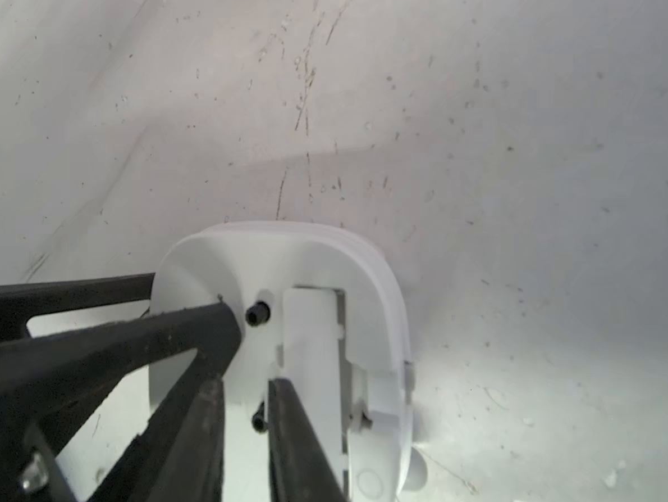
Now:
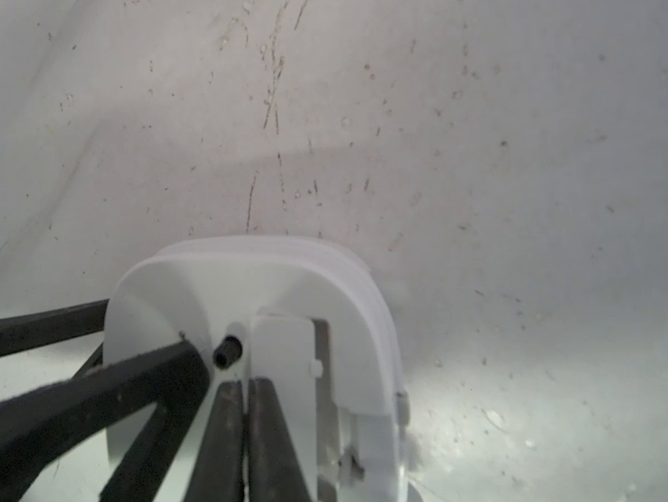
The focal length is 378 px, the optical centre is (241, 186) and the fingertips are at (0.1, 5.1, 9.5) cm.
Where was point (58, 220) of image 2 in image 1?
[109, 206]
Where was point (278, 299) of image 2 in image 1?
[302, 271]
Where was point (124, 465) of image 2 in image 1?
[169, 398]
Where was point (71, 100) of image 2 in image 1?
[125, 101]
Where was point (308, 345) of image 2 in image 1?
[330, 312]
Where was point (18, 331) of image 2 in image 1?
[79, 291]
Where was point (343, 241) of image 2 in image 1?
[362, 231]
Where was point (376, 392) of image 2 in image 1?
[384, 351]
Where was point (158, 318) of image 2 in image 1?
[198, 285]
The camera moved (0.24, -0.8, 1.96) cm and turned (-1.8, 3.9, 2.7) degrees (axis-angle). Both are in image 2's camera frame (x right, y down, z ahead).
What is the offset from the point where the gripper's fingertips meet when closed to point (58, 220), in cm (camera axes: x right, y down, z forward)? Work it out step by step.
Match in image 1: (109, 206)
Lens distortion: small
Without the rotation = (109, 206) rotated by (1.8, -3.9, -2.7) degrees = (80, 201)
Disparity in x = 80 − 58 = 22 px
Pixels from centre = 80 − 241 = -161 px
Depth = (focal length × move right − pixels from centre × move ahead) ÷ disparity = (378 × 0.24 − (-161) × 1.96) ÷ 22 = (90.72 − (-315.56)) ÷ 22 = 406.28 ÷ 22 = 18.5 cm
Right of the camera = (x − centre x) × depth ÷ focal length = (58 − 241) × 18.5 ÷ 378 = -9.0 cm
Down from the camera = (y − centre y) × depth ÷ focal length = (220 − 186) × 18.5 ÷ 378 = 1.7 cm
Offset = (right, down, depth) − fingertips = (-9.0, 1.7, 18.5) − (0.1, 5.1, 9.5) = (-9.1, -3.4, 9.0) cm
Is that point where the fingertips would close? no
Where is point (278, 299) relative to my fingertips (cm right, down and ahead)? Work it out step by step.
Match in image 1: (302, 271)
Lens distortion: small
Without the rotation = (302, 271) rotated by (1.8, -3.9, -2.7) degrees = (279, 256)
Disparity in y = 256 − 299 = -43 px
Pixels from centre = 256 − 186 = 70 px
Depth = (focal length × move down − pixels from centre × move ahead) ÷ disparity = (378 × (-0.8) − 70 × 1.96) ÷ (-43) = (-302.4 − 137.2) ÷ (-43) = -439.6 ÷ (-43) = 10.2 cm
Right of the camera ≈ 1.0 cm
Down from the camera ≈ 2.8 cm
Offset = (right, down, depth) − fingertips = (1.0, 2.8, 10.2) − (0.1, 5.1, 9.5) = (0.9, -2.3, 0.7) cm
Is that point where the fingertips would close? no
